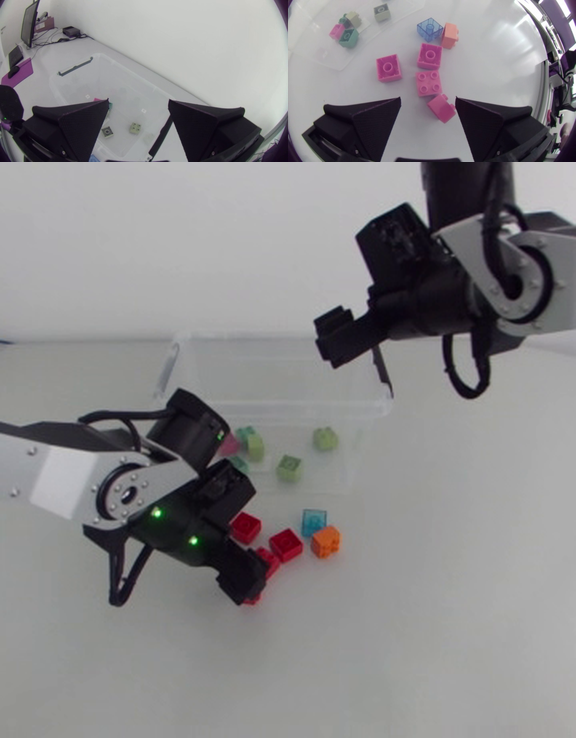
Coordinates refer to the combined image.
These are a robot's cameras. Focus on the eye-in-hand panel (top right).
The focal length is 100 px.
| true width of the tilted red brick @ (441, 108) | 2.1 centimeters. |
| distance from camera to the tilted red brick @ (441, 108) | 11.2 centimeters. |
